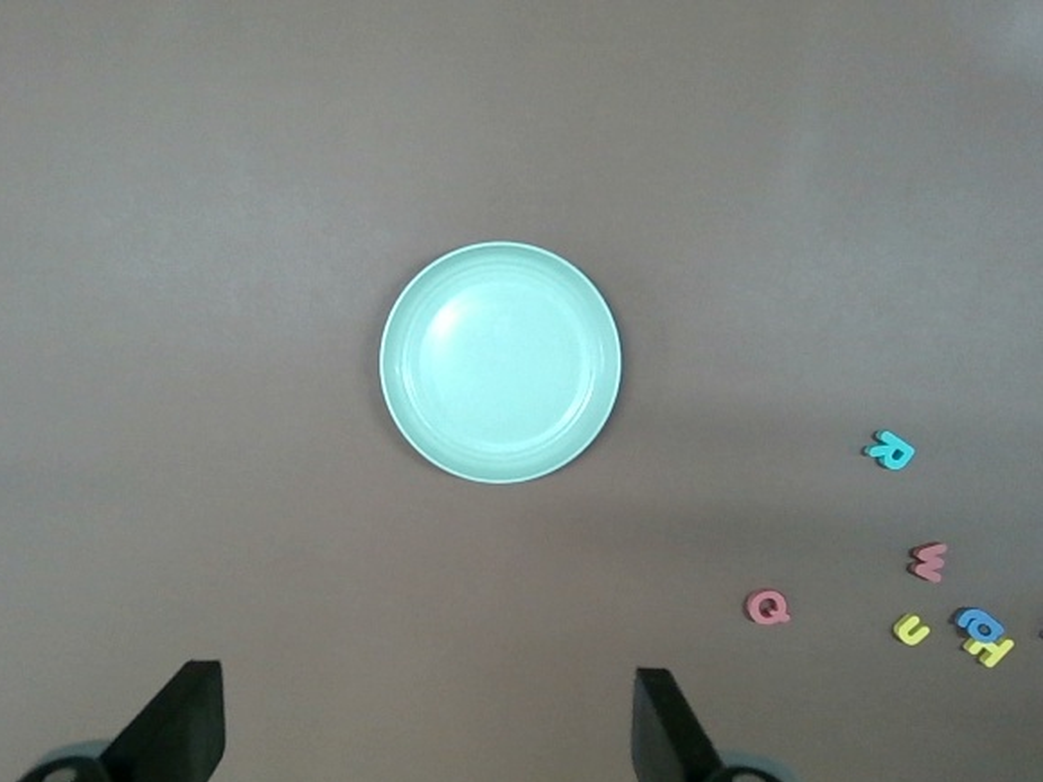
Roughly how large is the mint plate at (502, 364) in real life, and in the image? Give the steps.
Real size ≈ 19.9 cm
Opposite edges: (500, 241), (500, 482)
Size in the image = 482 − 241 = 241 px
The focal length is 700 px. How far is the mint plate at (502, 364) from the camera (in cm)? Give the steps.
Distance = focal length × real size ÷ size in the image = 700 × 19.9 ÷ 241 = 57.8 cm
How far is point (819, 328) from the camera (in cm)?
59.4
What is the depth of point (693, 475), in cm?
61.6
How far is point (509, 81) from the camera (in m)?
0.566
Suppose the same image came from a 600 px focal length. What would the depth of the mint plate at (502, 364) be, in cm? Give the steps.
Distance = focal length × real size ÷ size in the image = 600 × 19.9 ÷ 241 = 49.5 cm
